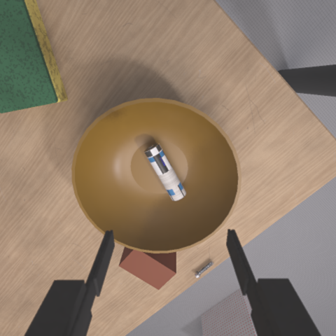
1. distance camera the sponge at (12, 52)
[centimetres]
19.7 centimetres
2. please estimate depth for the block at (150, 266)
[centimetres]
26.4 centimetres
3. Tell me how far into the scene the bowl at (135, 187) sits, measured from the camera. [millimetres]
266 millimetres
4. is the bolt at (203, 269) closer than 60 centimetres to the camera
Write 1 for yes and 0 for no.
1
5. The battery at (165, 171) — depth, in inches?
9.4 inches
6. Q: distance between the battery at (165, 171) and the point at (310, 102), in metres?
1.090 metres
